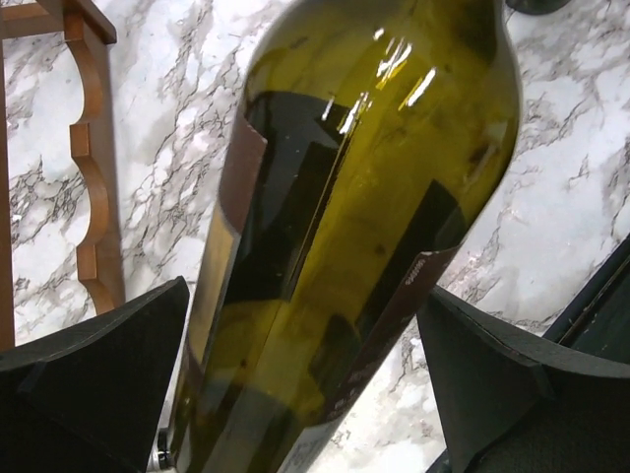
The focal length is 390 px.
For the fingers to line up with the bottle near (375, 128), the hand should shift 18 millimeters to the right.
